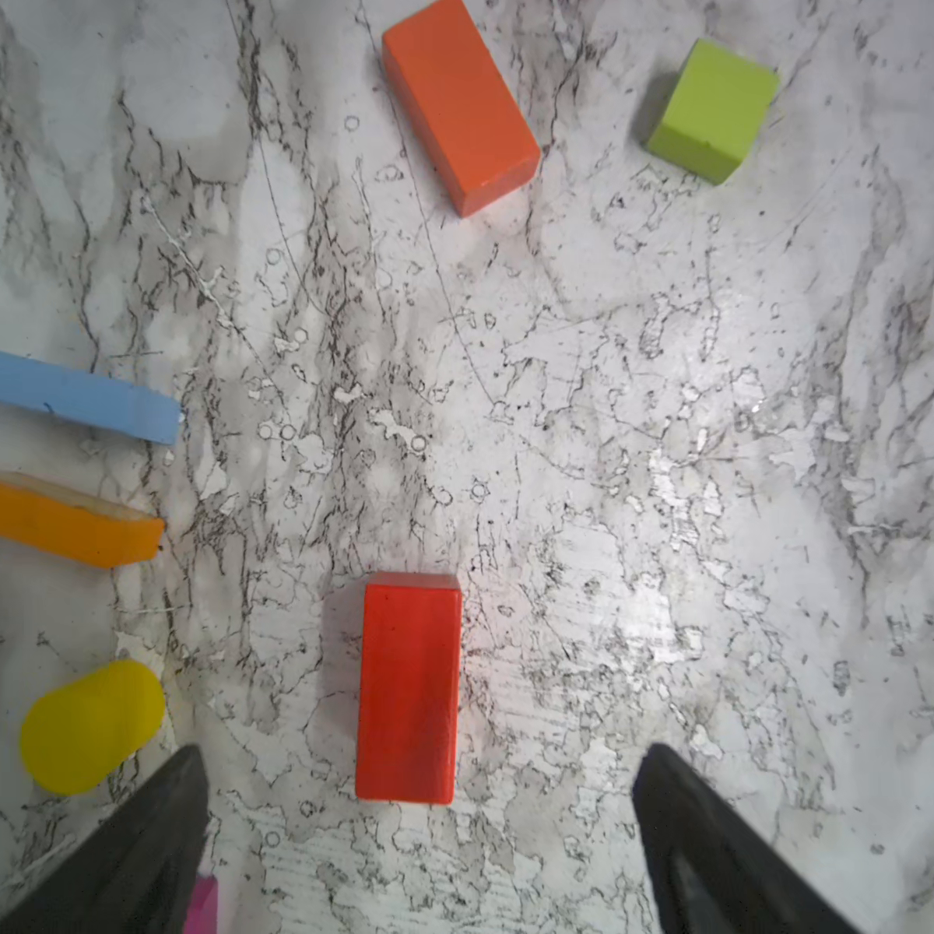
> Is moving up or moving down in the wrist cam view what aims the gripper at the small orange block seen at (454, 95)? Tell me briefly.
Up, in the camera frame.
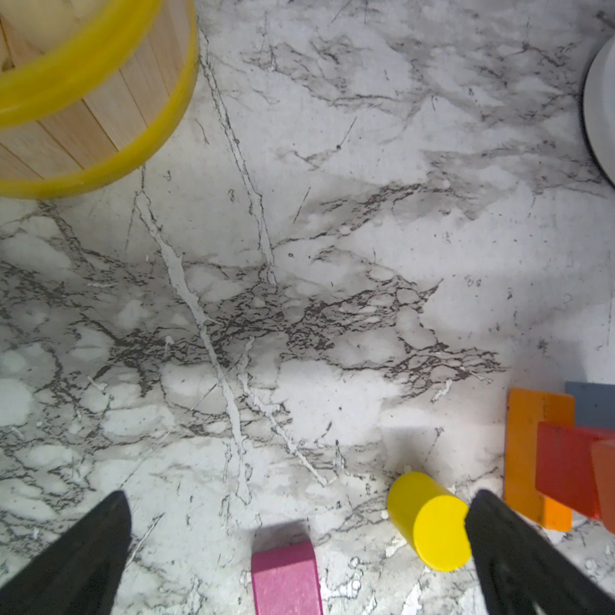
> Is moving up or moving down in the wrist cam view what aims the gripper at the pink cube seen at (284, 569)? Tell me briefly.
Down, in the camera frame.
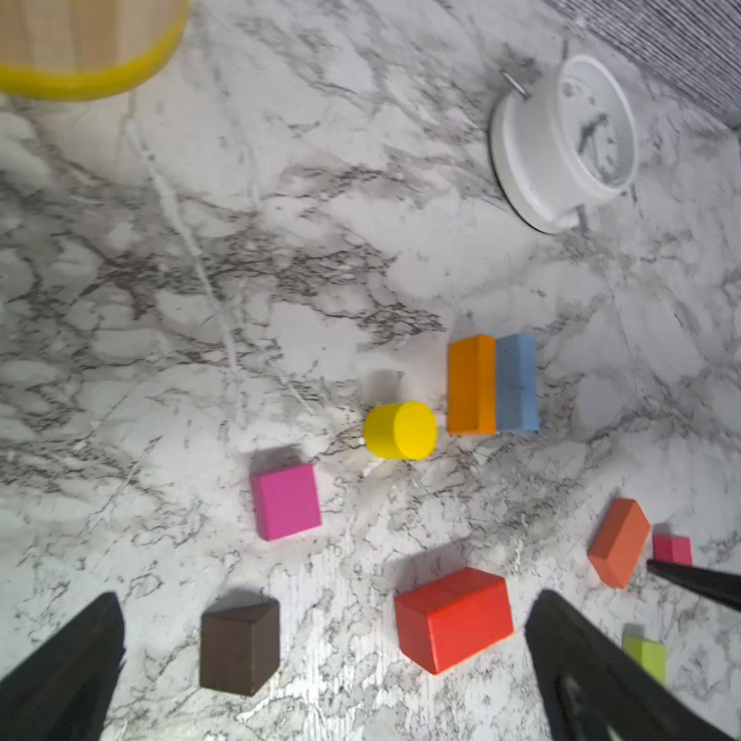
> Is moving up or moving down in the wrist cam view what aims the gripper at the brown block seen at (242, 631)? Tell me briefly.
Down, in the camera frame.
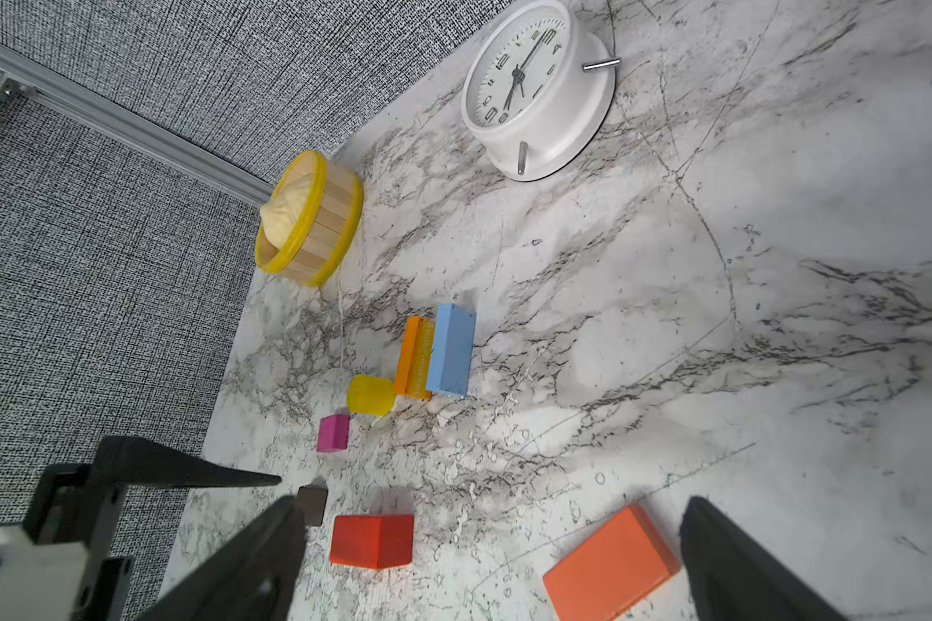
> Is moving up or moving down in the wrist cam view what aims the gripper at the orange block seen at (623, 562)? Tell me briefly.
Down, in the camera frame.
